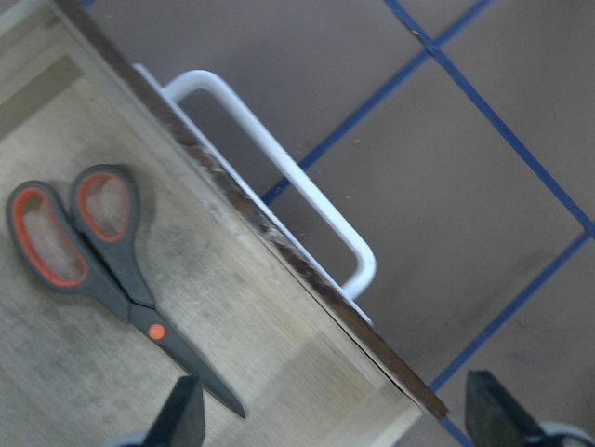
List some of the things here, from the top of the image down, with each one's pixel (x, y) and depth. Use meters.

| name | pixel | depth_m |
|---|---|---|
| gray and orange scissors | [91, 253] | 0.266 |
| wooden drawer | [305, 369] | 0.287 |

